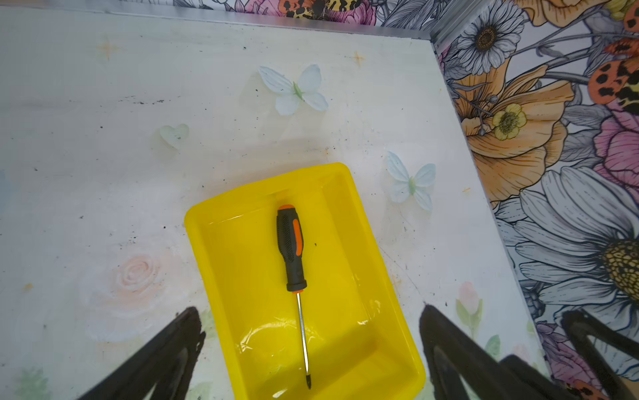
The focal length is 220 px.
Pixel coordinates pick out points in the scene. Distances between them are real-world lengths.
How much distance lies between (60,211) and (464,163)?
613 millimetres

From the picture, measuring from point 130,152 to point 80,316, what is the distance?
0.556 ft

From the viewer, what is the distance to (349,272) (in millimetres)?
317

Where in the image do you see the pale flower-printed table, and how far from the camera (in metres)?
(103, 138), 0.268 metres

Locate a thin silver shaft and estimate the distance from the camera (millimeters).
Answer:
(302,325), 278 millimeters

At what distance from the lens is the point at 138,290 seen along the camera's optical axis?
24.2 cm

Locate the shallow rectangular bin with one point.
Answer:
(207, 249)

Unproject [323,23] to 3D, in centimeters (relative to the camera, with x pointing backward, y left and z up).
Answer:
(-43.0, -2.0, 30.6)

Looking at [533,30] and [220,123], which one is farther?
[533,30]

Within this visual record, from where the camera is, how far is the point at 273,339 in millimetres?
269

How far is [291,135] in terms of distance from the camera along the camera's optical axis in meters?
0.346

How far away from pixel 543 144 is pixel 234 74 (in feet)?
1.826

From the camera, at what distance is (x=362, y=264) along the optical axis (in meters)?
0.288

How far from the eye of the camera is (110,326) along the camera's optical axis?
0.750 ft

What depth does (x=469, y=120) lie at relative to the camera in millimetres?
529

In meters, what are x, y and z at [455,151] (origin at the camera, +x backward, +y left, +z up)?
(-0.449, -0.284, 0.080)

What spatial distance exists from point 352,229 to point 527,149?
0.413 m

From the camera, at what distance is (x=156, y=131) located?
288mm

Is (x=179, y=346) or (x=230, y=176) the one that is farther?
(x=230, y=176)

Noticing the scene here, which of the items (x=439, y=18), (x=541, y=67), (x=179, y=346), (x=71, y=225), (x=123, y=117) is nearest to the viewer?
(x=179, y=346)
